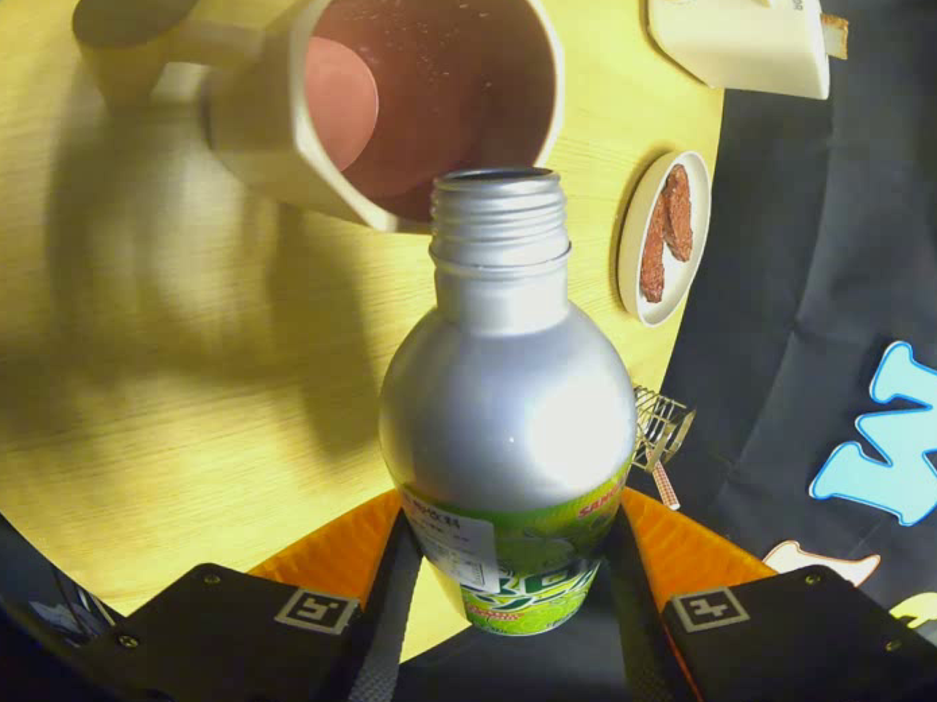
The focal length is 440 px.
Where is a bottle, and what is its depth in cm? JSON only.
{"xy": [506, 426], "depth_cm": 8.0}
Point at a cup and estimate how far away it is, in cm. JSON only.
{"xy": [391, 89], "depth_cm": 15.6}
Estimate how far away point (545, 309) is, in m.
0.085
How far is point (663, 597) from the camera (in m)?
0.075
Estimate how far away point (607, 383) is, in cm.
9.1
